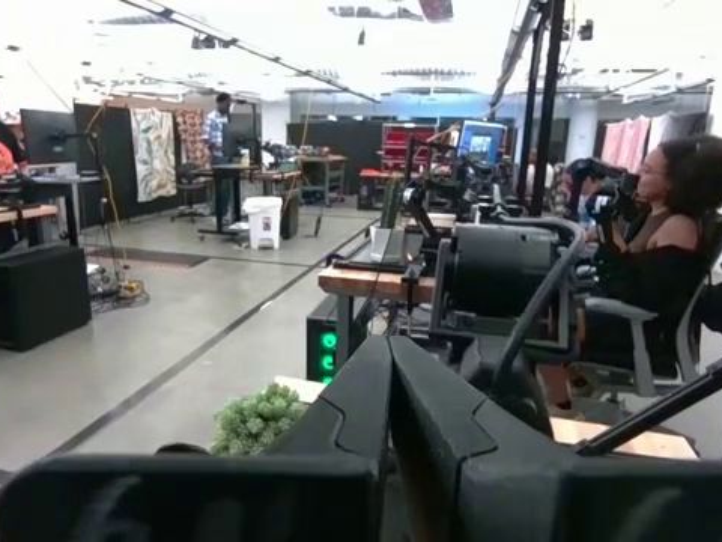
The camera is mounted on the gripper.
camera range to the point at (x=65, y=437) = 89.6 inches.
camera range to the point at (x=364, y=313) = 89.3 inches.
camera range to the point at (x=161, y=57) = 227.1 inches.
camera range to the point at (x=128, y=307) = 157.1 inches.
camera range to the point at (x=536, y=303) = 10.6 inches.
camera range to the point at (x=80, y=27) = 211.1 inches.
